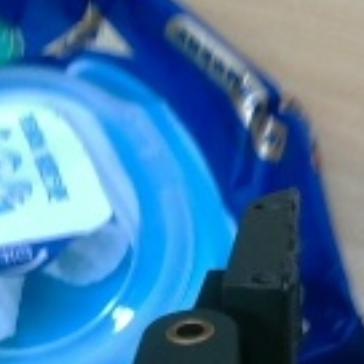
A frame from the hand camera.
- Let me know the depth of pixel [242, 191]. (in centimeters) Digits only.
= 16.9
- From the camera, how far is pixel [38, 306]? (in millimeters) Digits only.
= 149
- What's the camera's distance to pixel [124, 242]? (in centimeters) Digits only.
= 15.5
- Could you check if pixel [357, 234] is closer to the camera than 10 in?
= Yes
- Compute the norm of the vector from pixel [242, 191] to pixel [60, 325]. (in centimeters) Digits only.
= 6.0
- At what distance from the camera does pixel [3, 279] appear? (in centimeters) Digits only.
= 15.3
